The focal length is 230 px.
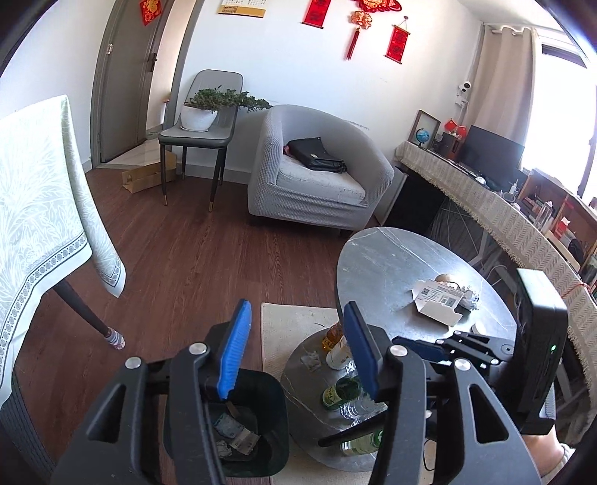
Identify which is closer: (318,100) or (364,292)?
(364,292)

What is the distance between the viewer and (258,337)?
0.751m

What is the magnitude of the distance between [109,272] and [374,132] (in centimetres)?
178.0

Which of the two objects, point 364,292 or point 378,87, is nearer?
point 364,292

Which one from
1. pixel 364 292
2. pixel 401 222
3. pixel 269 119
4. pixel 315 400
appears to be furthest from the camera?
pixel 401 222

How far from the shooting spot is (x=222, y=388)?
0.232 ft

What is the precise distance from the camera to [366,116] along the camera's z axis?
1.435 m

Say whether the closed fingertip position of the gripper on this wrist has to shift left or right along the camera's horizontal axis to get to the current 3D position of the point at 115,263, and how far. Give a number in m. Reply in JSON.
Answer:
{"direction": "left", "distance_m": 0.381}

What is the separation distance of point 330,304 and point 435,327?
0.706 metres

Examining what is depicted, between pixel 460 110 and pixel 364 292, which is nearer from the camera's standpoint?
pixel 364 292

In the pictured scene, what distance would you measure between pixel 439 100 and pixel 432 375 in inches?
82.59

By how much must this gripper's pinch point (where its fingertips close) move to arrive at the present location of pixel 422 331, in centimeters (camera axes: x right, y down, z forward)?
(17.3, 8.0, 13.5)

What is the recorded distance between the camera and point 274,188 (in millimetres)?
1065

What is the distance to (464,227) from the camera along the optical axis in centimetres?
139.7

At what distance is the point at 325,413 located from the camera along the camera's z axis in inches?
18.59

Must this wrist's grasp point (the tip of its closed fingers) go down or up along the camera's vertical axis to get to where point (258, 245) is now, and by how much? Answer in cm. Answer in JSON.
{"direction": "up", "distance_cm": 4.3}

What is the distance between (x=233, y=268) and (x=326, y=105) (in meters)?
1.251

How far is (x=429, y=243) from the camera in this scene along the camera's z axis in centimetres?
50.1

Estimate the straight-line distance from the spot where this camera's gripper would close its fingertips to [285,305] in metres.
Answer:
0.793

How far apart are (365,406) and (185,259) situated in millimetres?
889

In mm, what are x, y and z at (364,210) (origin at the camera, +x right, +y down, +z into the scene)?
(375, -200, 1218)

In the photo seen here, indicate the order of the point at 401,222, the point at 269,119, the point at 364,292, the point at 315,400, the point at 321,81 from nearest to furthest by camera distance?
the point at 364,292 < the point at 315,400 < the point at 269,119 < the point at 321,81 < the point at 401,222

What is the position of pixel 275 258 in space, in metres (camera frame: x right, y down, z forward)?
(-0.102, 0.054, 1.114)

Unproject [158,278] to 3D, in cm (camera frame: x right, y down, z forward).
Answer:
(-56.6, 12.8, 80.9)

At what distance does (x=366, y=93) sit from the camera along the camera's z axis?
132.1 cm

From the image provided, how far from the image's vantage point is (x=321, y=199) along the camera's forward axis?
3.711ft

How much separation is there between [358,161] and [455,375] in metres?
1.333
